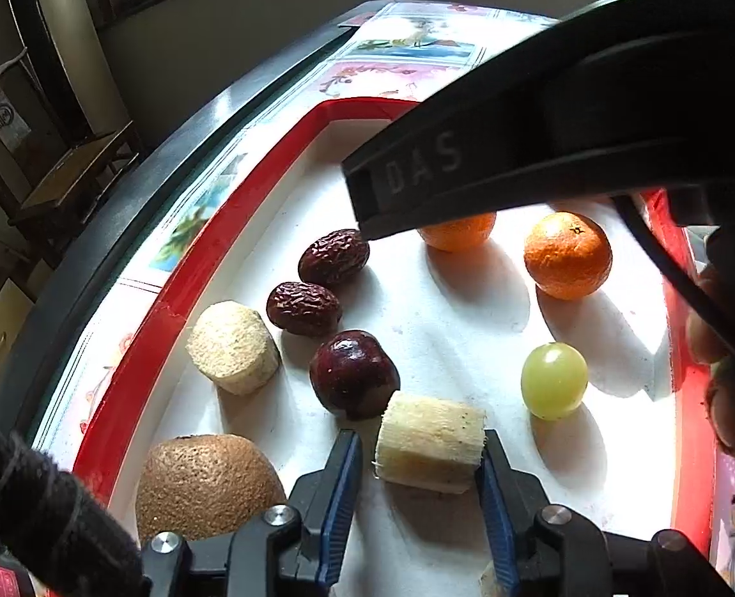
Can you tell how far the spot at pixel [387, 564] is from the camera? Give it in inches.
4.0

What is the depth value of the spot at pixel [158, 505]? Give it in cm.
8.2

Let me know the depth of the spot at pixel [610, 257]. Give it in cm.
13.1

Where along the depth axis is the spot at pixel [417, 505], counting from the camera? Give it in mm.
111

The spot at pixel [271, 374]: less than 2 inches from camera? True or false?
False

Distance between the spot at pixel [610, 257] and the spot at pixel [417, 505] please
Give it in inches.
4.5

